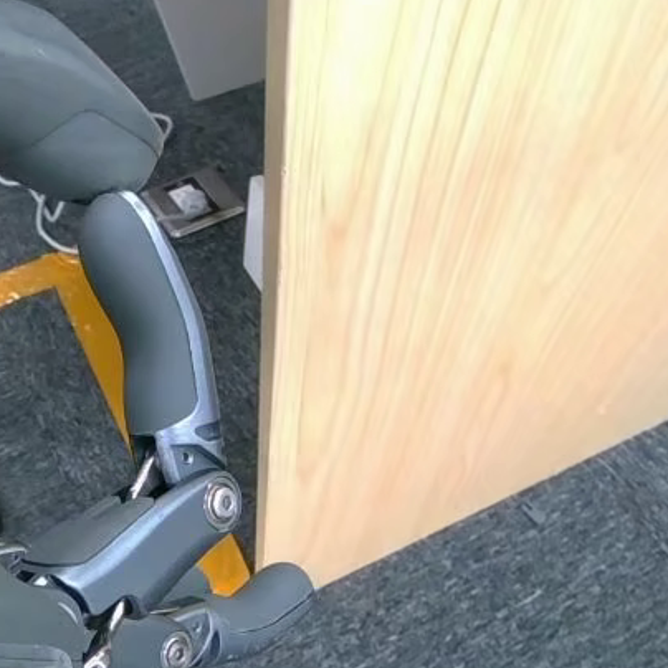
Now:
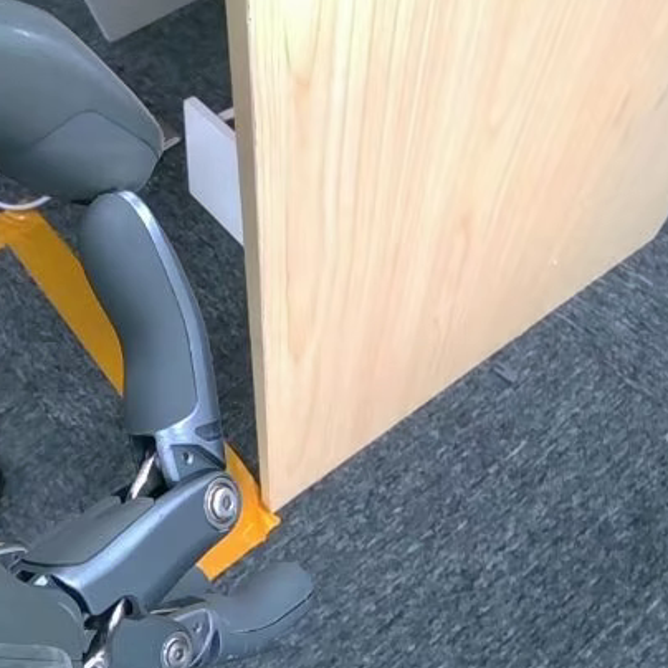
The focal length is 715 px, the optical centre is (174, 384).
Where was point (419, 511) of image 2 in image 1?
[415, 644]
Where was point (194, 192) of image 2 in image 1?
[247, 267]
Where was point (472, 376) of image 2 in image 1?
[497, 508]
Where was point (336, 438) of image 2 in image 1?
[340, 554]
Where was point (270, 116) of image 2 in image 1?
[298, 260]
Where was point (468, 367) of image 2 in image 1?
[494, 500]
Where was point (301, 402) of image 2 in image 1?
[305, 518]
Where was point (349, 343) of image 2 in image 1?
[364, 469]
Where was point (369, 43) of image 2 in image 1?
[416, 200]
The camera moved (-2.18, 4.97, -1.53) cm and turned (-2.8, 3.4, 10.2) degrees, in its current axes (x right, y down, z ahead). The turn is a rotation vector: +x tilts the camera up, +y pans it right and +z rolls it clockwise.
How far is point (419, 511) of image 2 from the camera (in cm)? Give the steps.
In image 1: (415, 644)
Lens distortion: small
With the camera's turn undone = (415, 644) rotated by (2.8, -3.4, -10.2) degrees = (403, 559)
Disparity in y = 559 − 511 = 48 px
Pixels from centre = 559 − 384 = 175 px
Depth = (focal length × move down − pixels from centre × move ahead) ÷ disparity = (715 × 4.97 − 175 × (-1.53)) ÷ 48 = (3553.55 − (-267.75)) ÷ 48 = 3821.3 ÷ 48 = 79.6 cm
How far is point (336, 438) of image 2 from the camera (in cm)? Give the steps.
In image 1: (340, 554)
Lens distortion: small
With the camera's turn undone = (340, 554) rotated by (2.8, -3.4, -10.2) degrees = (318, 488)
Disparity in y = 488 − 438 = 50 px
Pixels from centre = 488 − 384 = 104 px
Depth = (focal length × move down − pixels from centre × move ahead) ÷ disparity = (715 × 4.97 − 104 × (-1.53)) ÷ 50 = (3553.55 − (-159.12)) ÷ 50 = 3712.67 ÷ 50 = 74.3 cm
